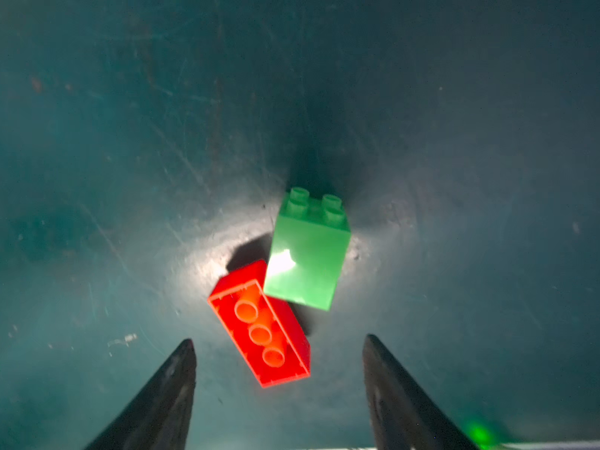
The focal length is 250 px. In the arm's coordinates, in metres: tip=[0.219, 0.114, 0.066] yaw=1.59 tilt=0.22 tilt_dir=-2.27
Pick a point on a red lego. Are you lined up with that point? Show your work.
Red lego: pixel (258, 319)
Where the gripper would land: (279, 302)
Error right in the image ≈ -0.013 m
Error up in the image ≈ -0.021 m
Image right, in the arm's axes = (cos(yaw), sin(yaw)) = (cos(1.59), sin(1.59)) = (-0.019, 1.000)
Image up, in the arm's axes = (-sin(yaw), cos(yaw)) = (-1.000, -0.019)
Move = error right · image right + error up · image up = -0.013 · (-0.019, 1.000) + (-0.021) · (-1.000, -0.019) = (0.021, -0.013) m
Target = tip + move = (0.219, 0.114) + (0.021, -0.013) = (0.240, 0.101) m
Distance to move = √(0.021² + (-0.013)²) = 0.025 m
Lined up (within 0.02 m)? 0.025 ≥ 0.02, so no
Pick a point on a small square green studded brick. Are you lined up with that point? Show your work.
Small square green studded brick: pixel (310, 239)
Where the gripper would land: (279, 302)
Error right in the image ≈ 0.013 m
Error up in the image ≈ 0.032 m
Image right, in the arm's axes = (cos(yaw), sin(yaw)) = (cos(1.59), sin(1.59)) = (-0.019, 1.000)
Image up, in the arm's axes = (-sin(yaw), cos(yaw)) = (-1.000, -0.019)
Move = error right · image right + error up · image up = 0.013 · (-0.019, 1.000) + 0.032 · (-1.000, -0.019) = (-0.032, 0.012) m
Target = tip + move = (0.219, 0.114) + (-0.032, 0.012) = (0.187, 0.126) m
Distance to move = √((-0.032)² + 0.012²) = 0.034 m
Lined up (within 0.02 m)? 0.034 ≥ 0.02, so no
